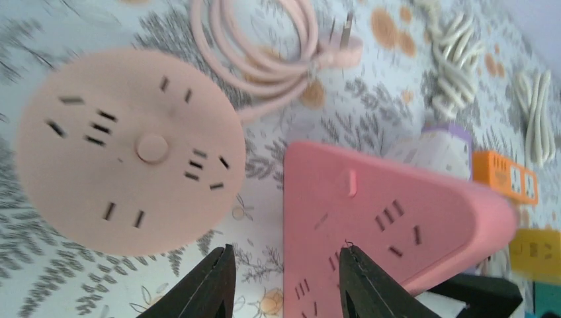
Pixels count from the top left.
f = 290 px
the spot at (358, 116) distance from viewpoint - 268 millimetres
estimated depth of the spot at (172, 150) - 143 millimetres
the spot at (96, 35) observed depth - 157 millimetres
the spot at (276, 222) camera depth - 204 millimetres
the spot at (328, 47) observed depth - 228 millimetres
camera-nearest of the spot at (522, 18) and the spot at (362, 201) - The spot at (362, 201)
